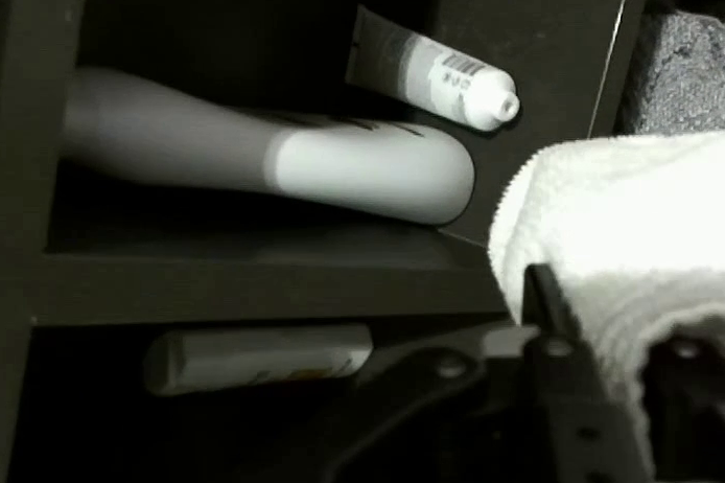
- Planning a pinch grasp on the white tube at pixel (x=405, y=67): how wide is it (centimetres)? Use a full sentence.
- The estimated width of the white tube at pixel (x=405, y=67) is 3.4 cm.
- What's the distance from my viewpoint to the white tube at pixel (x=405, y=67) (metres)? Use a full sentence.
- Looking through the camera, the white tube at pixel (x=405, y=67) is about 0.409 m away.
